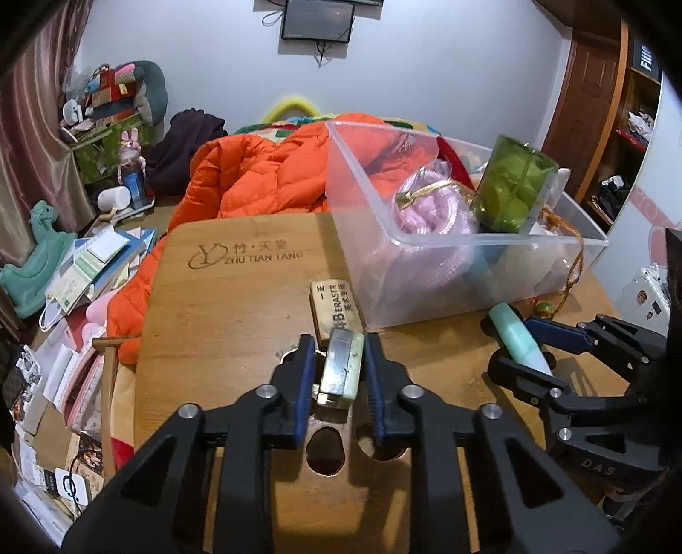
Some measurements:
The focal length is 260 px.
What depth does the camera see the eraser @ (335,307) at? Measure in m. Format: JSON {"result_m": 0.148}
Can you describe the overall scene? A cluttered room is seen from above a wooden surface, where black gripper jaws reach in and a clear plastic container holds assorted items. Behind it is a bright orange puffy garment, with papers and other belongings piled on the left. A pale wall and a brown door are in the background.
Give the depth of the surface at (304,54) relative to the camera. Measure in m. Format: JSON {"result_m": 1.156}
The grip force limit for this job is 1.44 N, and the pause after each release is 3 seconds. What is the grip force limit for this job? The grip force limit is 1.44 N.
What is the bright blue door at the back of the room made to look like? The door is brown, not blue.
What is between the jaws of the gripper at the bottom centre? A small, shiny, pale green and silvery block.
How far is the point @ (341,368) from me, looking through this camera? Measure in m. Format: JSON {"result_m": 0.110}
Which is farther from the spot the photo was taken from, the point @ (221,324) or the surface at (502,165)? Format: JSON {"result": "point @ (221,324)"}
